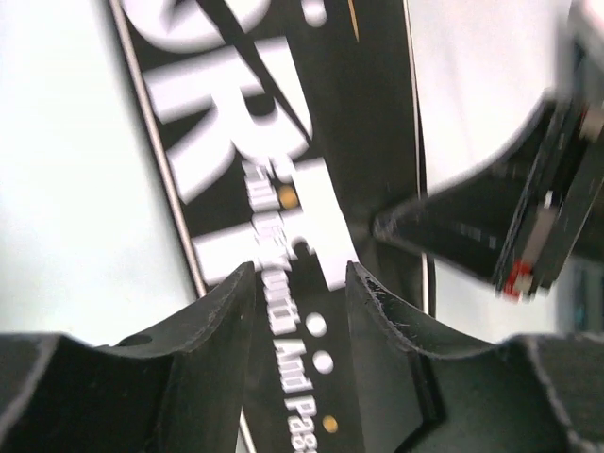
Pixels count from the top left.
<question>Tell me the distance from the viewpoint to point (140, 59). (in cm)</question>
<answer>around 24 cm</answer>
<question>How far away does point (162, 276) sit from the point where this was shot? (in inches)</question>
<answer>around 10 in</answer>
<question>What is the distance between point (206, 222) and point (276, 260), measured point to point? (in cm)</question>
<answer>around 5 cm</answer>
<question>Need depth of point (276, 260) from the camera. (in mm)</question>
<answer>around 242 mm</answer>
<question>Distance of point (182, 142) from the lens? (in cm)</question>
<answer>around 24 cm</answer>
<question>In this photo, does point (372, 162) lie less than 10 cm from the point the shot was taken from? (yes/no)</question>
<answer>no</answer>
